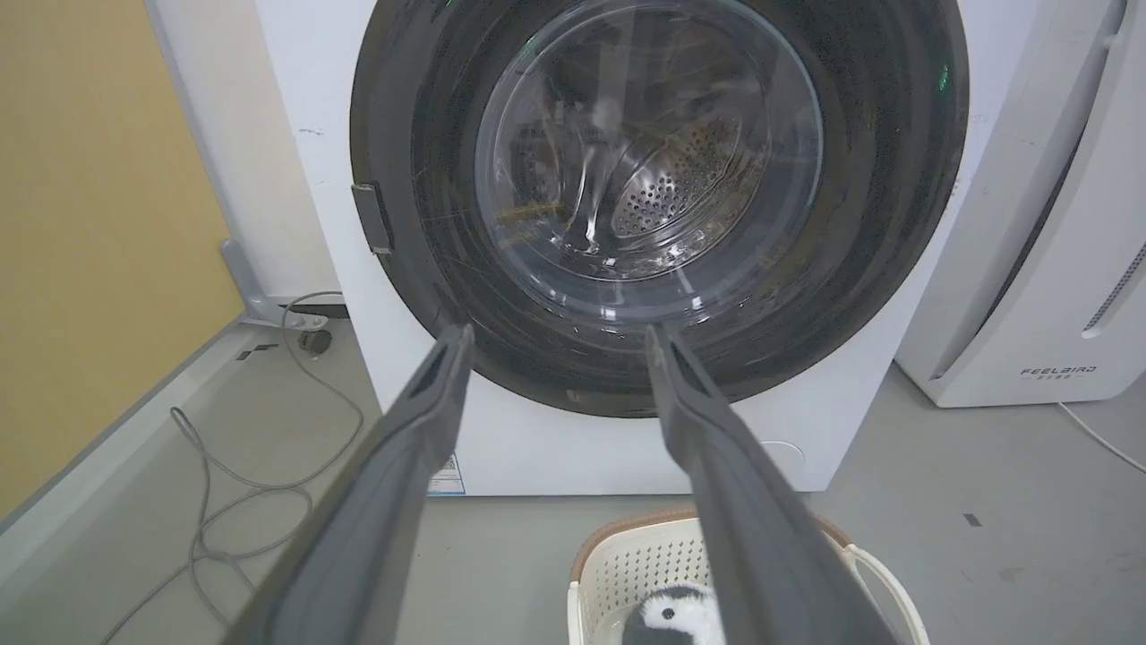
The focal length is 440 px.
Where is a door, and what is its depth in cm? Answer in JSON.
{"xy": [895, 224], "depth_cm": 36.0}
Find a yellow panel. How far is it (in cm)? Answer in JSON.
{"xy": [89, 224], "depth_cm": 67.9}
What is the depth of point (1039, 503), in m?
0.614
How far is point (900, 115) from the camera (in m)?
0.319
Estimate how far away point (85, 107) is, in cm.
65.5
